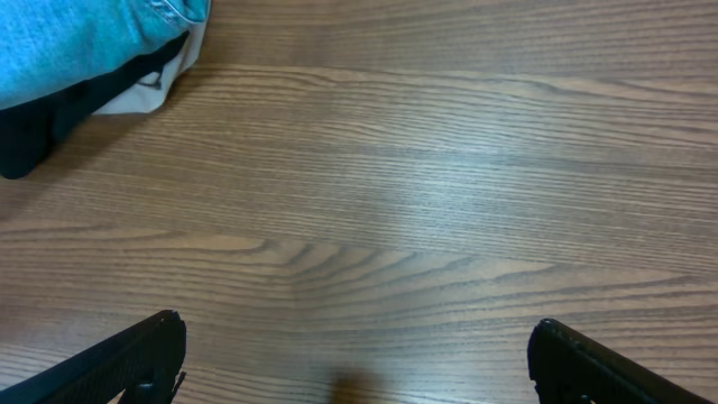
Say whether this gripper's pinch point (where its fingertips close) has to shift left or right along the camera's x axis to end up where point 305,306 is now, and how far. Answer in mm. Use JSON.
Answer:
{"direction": "left", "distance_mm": 48}

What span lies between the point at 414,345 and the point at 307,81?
0.253m

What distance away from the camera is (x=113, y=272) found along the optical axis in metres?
0.339

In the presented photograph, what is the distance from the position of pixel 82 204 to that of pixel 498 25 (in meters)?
0.422

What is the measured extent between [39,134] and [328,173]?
234mm

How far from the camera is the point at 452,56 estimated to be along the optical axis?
0.325 metres

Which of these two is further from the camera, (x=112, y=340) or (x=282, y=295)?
(x=282, y=295)

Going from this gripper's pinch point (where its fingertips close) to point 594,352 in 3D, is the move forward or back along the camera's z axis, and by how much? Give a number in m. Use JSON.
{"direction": "back", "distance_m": 0.023}

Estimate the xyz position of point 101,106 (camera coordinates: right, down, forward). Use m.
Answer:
(-0.217, -0.081, 0.301)

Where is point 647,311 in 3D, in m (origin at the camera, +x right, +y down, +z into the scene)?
(0.238, 0.090, 0.299)

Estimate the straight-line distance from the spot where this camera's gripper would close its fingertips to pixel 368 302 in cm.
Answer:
22.9

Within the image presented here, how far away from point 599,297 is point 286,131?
306 mm

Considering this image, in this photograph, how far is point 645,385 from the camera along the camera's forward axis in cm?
6.1

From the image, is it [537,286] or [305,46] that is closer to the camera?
[537,286]

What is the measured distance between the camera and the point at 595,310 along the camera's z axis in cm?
30.3

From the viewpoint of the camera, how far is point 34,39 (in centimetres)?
21.4

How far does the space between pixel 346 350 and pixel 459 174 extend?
18.3 centimetres

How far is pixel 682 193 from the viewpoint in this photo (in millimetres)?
302

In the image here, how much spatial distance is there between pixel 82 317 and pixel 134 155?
6.27 inches

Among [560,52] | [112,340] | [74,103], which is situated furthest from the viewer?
[560,52]

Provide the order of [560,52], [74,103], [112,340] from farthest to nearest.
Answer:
[560,52] > [74,103] > [112,340]

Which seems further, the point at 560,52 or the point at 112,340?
the point at 560,52

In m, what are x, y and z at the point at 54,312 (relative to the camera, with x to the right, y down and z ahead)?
(-0.290, 0.104, 0.341)

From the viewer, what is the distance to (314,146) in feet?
1.083

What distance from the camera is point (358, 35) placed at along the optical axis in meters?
0.333

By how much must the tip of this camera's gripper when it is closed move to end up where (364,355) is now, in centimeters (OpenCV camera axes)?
(0.4, 9.8, 22.1)

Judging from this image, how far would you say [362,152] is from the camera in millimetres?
326
